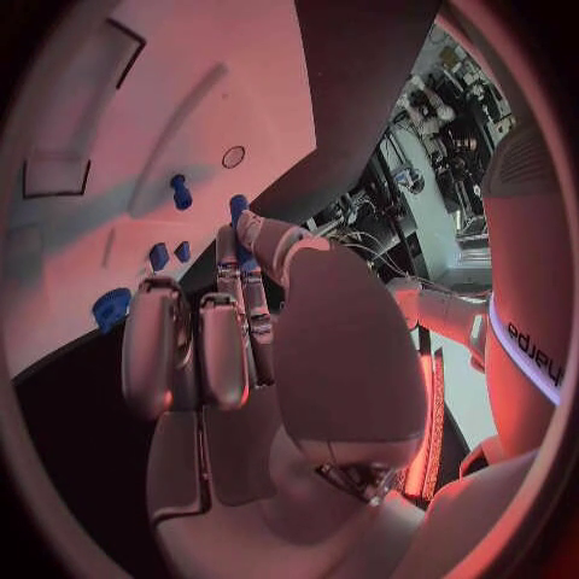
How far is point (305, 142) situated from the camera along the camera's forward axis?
0.170 meters

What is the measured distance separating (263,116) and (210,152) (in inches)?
1.96

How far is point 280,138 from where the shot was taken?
13.9cm

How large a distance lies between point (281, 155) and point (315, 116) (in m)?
0.054

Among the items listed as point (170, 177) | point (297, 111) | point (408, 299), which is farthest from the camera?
point (408, 299)

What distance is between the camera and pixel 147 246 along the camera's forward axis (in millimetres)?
133

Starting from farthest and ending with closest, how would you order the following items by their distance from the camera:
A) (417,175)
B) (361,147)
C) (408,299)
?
(417,175)
(408,299)
(361,147)

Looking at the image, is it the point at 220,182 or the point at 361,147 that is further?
the point at 361,147

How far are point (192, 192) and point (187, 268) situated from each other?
0.181 metres

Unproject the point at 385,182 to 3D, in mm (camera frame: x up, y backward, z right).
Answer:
(321, -490, 380)

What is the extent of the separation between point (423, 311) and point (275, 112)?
0.488 m

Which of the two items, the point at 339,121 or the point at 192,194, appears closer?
the point at 192,194

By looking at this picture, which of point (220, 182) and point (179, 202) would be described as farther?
point (220, 182)

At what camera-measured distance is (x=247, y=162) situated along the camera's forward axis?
14.0 centimetres

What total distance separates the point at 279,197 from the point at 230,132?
187 mm

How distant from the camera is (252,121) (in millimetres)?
101

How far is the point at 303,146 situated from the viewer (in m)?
0.174

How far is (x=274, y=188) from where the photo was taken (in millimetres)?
235

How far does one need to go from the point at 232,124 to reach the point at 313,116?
9.3 centimetres

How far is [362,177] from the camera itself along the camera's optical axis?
53.3 cm

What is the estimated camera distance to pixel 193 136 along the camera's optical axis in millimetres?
78

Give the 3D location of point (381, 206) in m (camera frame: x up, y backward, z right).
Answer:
(0.252, -0.524, 0.372)

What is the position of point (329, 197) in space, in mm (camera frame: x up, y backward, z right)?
(244, -493, 150)
